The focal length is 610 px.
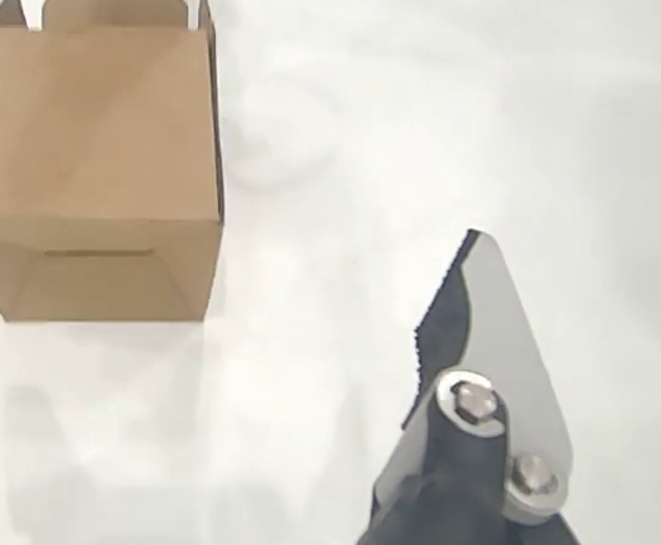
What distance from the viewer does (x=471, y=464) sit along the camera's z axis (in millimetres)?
84

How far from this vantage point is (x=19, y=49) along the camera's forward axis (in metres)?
0.180

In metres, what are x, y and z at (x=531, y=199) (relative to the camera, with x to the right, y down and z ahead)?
(0.090, -0.034, 0.308)

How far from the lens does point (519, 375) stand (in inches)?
4.03

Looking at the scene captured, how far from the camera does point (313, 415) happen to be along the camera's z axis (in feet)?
0.776

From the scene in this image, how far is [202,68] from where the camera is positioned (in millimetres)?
194

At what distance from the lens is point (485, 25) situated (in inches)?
14.14

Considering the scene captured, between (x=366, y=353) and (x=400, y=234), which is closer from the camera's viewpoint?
(x=366, y=353)

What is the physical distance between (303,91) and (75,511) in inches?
8.58

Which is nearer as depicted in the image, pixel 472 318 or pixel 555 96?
pixel 472 318

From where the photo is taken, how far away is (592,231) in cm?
30.8

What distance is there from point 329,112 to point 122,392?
169 millimetres

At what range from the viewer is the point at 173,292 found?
212 mm

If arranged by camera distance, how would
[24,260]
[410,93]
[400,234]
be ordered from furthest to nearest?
1. [410,93]
2. [400,234]
3. [24,260]

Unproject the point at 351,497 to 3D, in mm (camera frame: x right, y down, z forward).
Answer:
(6, 78, 227)

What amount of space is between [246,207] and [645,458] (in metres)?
0.177

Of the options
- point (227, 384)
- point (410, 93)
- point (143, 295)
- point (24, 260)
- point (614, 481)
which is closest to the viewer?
point (24, 260)

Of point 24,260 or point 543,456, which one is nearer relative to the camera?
point 543,456

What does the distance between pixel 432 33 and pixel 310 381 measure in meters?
0.213

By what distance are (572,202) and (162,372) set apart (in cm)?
20.4

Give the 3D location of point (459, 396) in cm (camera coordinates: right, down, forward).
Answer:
(1.7, 1.7, 9.4)

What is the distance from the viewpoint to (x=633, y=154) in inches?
13.21

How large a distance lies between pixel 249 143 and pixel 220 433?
0.442 ft
